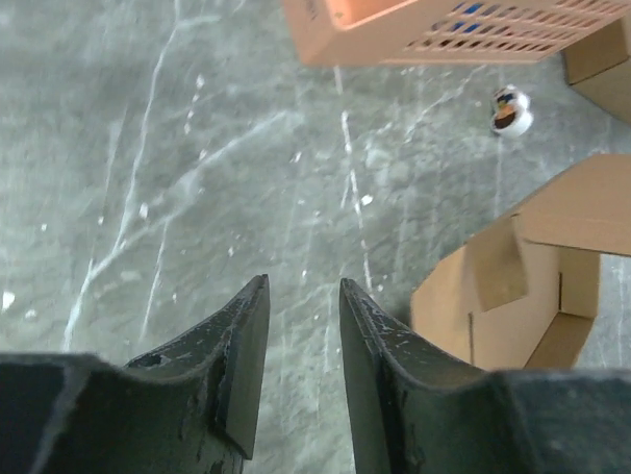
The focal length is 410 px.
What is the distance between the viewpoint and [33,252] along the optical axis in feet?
0.564

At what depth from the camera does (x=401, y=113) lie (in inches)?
12.42

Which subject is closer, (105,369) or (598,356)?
(105,369)

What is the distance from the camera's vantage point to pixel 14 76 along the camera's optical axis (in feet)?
0.589

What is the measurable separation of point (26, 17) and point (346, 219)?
19.8cm

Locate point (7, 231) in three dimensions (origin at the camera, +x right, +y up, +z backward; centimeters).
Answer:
(-13.0, 0.2, -16.8)

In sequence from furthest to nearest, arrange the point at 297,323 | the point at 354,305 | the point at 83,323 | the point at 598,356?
the point at 598,356 → the point at 297,323 → the point at 83,323 → the point at 354,305

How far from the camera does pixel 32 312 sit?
168mm

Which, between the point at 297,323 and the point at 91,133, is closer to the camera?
the point at 91,133

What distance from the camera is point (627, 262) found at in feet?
1.585

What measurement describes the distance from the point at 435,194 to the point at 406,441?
0.277 m

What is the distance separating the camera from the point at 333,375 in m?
0.241

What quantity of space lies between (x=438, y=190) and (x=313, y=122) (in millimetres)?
119

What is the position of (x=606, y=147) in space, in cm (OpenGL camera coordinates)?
(36.6, 11.3, -51.4)

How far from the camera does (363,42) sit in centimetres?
26.2

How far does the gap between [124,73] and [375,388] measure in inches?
7.97

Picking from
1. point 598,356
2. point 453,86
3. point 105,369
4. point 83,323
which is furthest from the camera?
point 598,356

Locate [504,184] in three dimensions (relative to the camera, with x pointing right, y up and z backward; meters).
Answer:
(0.172, 0.048, -0.373)

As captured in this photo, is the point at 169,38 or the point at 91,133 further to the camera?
the point at 169,38

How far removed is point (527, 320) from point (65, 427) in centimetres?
36.3

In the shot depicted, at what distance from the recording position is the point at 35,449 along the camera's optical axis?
0.032m

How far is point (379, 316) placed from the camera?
10.6 cm

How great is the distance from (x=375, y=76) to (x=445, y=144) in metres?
0.082
